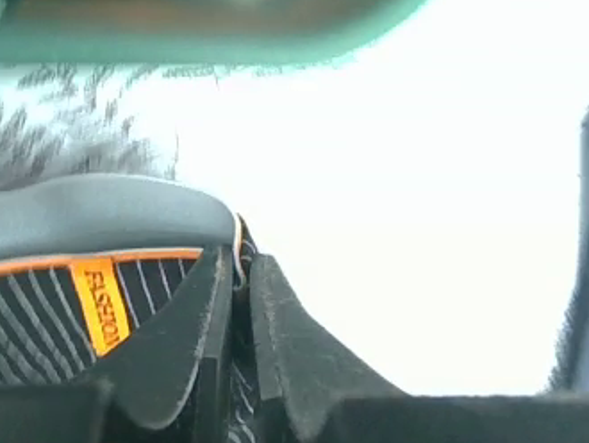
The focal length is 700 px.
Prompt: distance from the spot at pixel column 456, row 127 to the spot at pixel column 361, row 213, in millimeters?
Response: 39 mm.

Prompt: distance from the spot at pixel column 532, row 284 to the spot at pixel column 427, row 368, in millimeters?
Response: 50 mm.

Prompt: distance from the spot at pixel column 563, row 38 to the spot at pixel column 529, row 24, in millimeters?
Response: 15 mm.

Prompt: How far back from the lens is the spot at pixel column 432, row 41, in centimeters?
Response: 20.0 cm.

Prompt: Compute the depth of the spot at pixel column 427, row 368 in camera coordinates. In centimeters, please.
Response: 26.9 cm.

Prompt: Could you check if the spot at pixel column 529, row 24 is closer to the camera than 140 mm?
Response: No.

